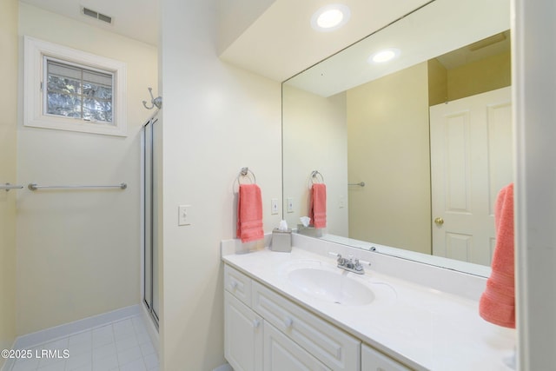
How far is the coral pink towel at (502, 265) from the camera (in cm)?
61.3
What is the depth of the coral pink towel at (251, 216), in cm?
156.3
